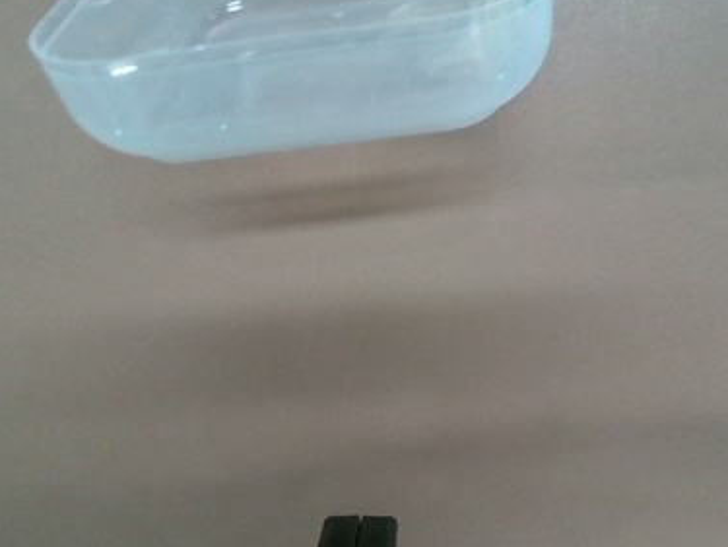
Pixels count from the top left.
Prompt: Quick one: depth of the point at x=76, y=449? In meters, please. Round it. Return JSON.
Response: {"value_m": 0.29}

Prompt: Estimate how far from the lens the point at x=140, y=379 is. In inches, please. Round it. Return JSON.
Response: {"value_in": 11}

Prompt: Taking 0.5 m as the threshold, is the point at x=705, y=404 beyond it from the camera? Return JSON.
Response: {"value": false}

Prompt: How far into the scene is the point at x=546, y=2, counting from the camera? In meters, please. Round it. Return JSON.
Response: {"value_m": 0.14}

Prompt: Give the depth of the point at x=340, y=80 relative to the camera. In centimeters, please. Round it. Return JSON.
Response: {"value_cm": 14}

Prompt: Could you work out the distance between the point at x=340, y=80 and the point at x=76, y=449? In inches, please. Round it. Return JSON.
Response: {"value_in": 8}

